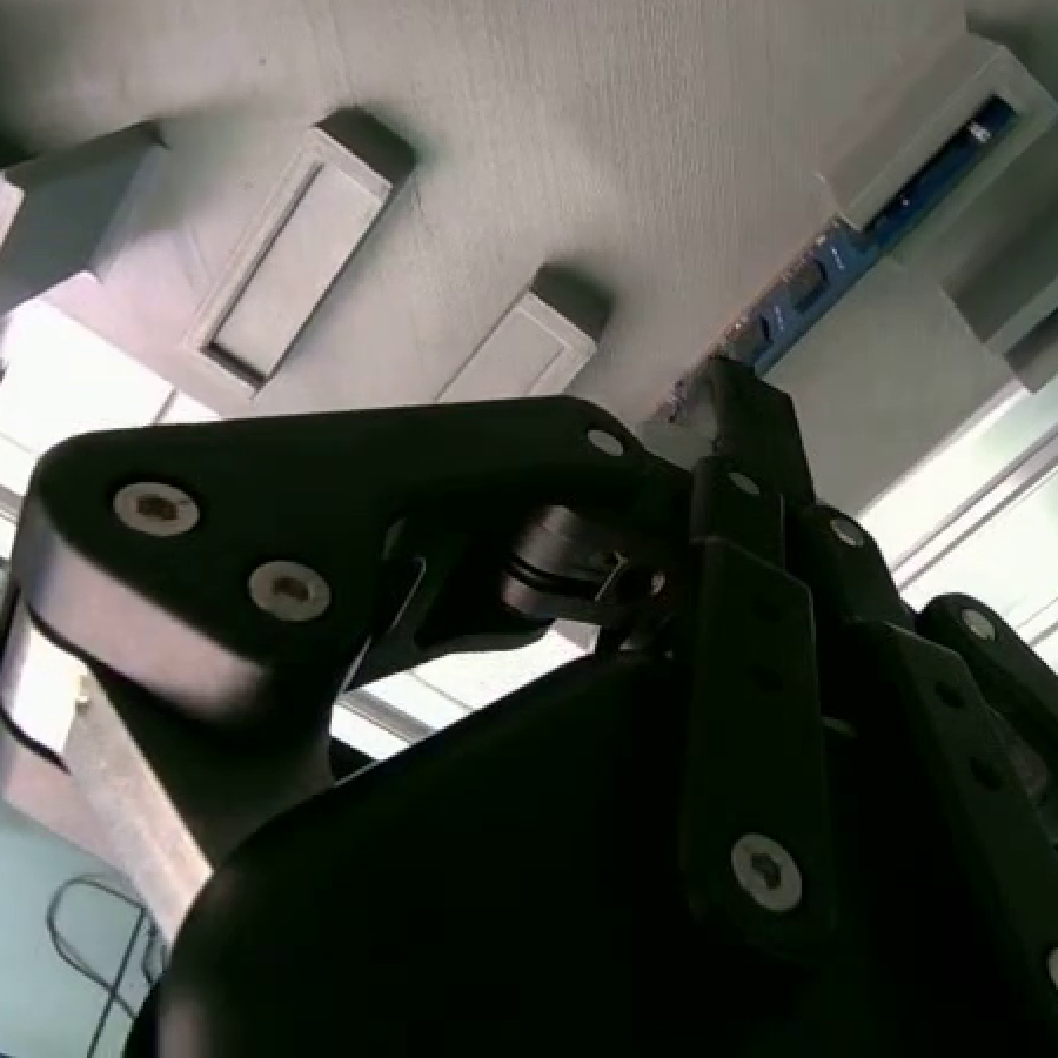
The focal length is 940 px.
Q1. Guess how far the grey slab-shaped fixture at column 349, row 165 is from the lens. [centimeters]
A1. 16.6 centimeters, roughly.

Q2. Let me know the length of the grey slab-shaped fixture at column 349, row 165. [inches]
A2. It's 2.4 inches long.

